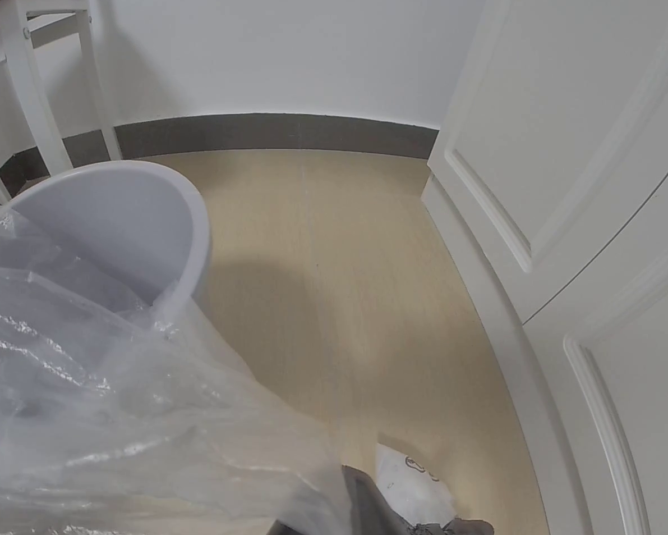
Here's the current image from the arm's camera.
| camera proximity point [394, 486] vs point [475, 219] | Point [394, 486] |
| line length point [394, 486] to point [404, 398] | 5 in |
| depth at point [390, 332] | 16 in |
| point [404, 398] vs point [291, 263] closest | Point [404, 398] |
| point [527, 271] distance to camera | 13 in |
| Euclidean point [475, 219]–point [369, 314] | 9 in |
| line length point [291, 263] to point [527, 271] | 14 in |
